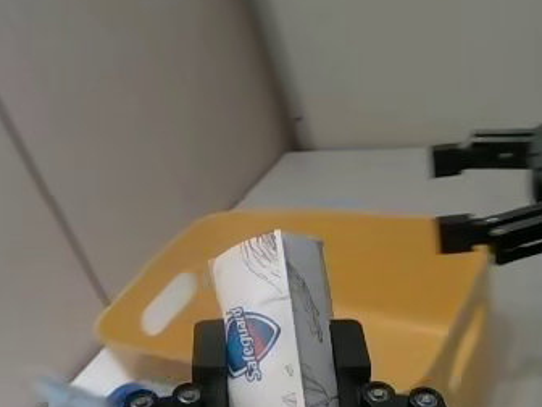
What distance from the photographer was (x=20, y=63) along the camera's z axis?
622 millimetres

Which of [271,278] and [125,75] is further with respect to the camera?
[125,75]

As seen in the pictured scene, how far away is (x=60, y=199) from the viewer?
67.1cm

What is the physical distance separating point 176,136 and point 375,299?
366mm

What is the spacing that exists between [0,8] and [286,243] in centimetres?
53.3

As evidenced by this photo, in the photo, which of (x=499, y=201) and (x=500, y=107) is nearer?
(x=499, y=201)

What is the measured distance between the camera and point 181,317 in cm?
63.3

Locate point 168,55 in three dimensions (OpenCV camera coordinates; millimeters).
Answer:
(-130, -185, 825)

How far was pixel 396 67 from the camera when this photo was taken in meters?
0.935

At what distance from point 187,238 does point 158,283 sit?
56 millimetres

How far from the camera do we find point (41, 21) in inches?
25.28

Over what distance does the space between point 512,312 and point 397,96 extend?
44.9 cm

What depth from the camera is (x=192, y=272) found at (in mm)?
640

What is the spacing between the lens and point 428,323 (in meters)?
0.600

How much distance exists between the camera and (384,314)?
62.1cm

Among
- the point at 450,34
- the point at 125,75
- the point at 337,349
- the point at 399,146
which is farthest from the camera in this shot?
the point at 399,146

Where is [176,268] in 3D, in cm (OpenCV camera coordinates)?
(-9.4, 6.5, 62.4)

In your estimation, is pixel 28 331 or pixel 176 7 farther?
pixel 176 7

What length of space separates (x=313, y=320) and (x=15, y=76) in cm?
54.2

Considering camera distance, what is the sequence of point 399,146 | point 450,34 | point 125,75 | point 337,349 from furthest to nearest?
point 399,146 → point 450,34 → point 125,75 → point 337,349

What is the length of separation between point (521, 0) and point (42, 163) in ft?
1.977

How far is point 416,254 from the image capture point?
57.4 cm

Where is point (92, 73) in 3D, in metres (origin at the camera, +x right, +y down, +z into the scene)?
(-0.195, -0.140, 0.707)
